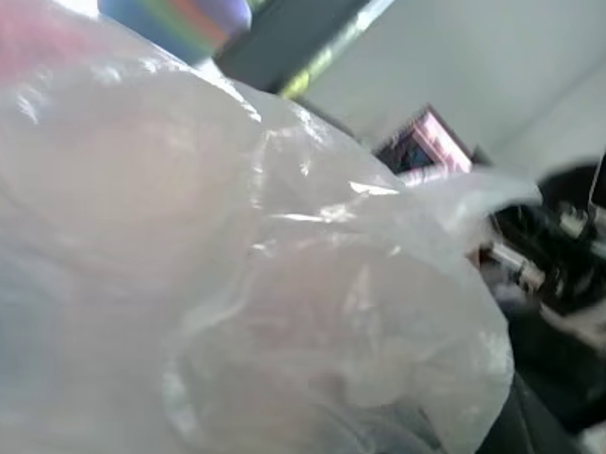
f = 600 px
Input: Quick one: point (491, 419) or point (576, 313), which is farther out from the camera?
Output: point (576, 313)
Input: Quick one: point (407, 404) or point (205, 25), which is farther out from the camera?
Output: point (205, 25)
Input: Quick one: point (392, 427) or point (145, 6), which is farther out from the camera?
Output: point (145, 6)
